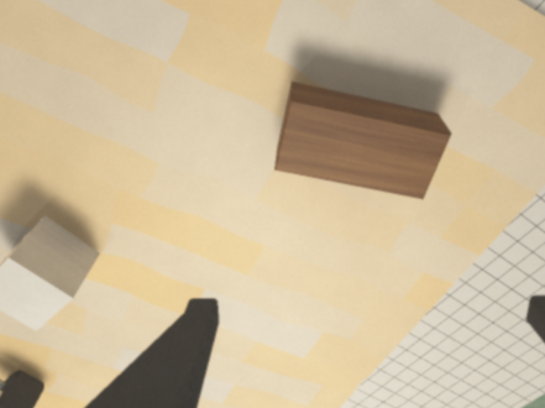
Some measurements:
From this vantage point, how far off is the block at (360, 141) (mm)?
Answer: 199 millimetres
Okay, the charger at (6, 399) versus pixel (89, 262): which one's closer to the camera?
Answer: Pixel (89, 262)
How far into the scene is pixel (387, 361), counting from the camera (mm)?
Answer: 320 millimetres
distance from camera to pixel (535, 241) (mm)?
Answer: 257 millimetres
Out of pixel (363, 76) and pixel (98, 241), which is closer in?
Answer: Pixel (363, 76)
